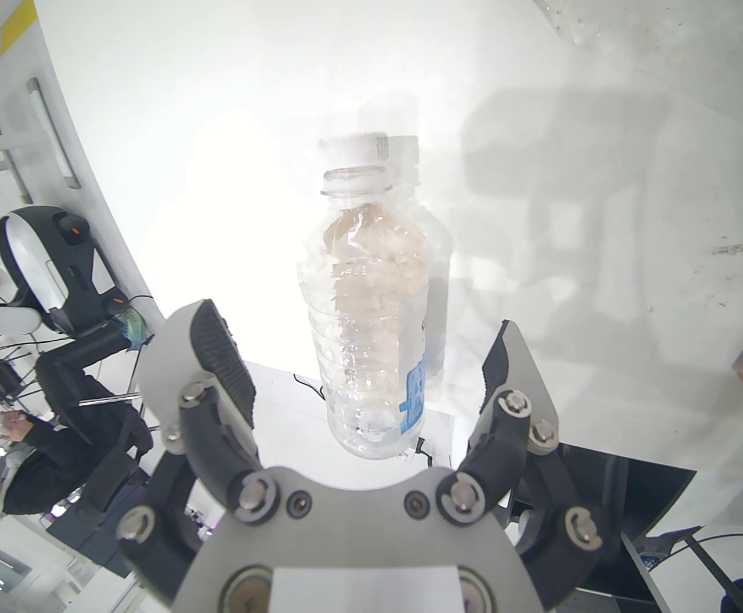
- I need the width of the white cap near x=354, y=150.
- 1.5 cm
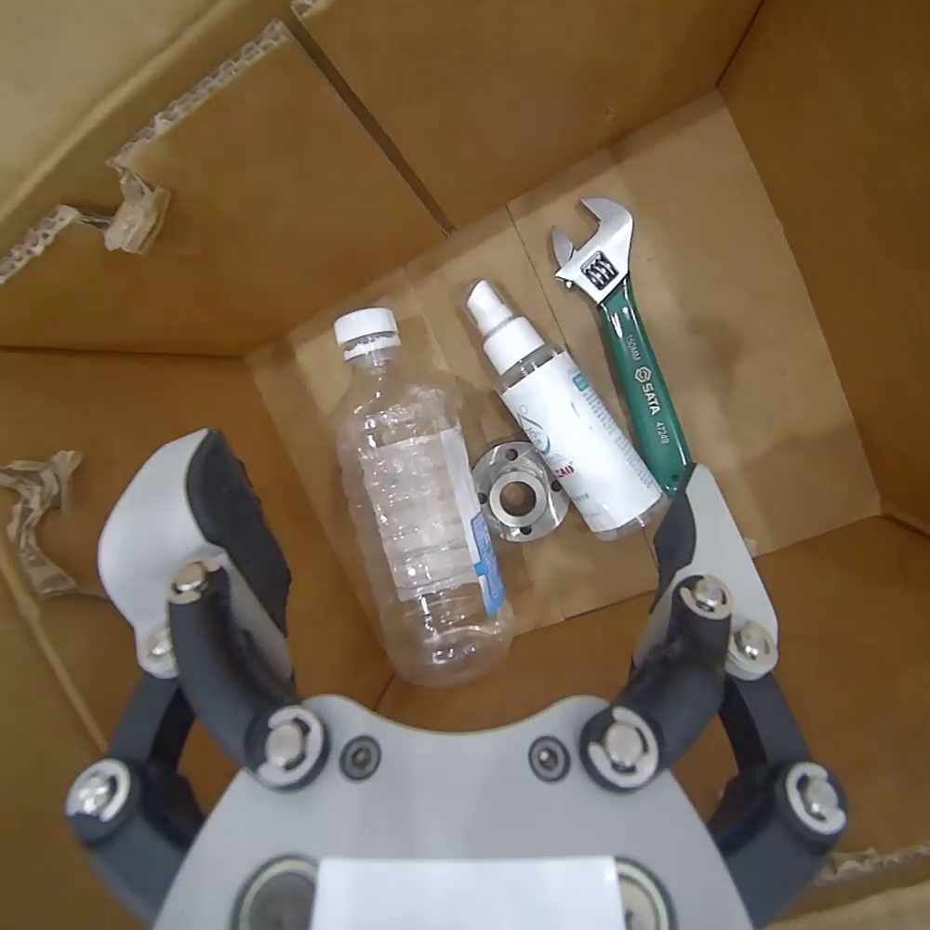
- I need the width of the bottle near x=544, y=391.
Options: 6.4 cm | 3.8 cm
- 3.8 cm
